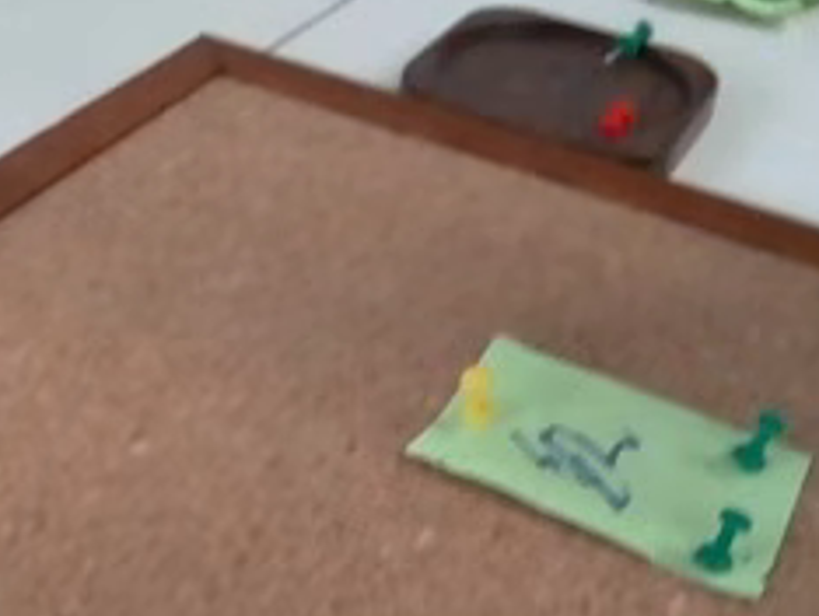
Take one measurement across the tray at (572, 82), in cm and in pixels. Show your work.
Actual size ≈ 8.8 cm
Edges: (436, 42), (705, 122)
Apparent size = √((705 - 436)² + (122 - 42)²) = 281 px
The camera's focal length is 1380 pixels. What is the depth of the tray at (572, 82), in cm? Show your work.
Depth = focal length × actual size / apparent size = 1380 × 8.8 / 281 = 43.2 cm
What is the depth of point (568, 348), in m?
0.324
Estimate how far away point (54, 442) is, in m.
0.283
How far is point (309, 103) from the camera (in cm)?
40.9
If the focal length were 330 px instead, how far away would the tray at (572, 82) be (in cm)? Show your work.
Depth = focal length × actual size / apparent size = 330 × 8.8 / 281 = 10.3 cm
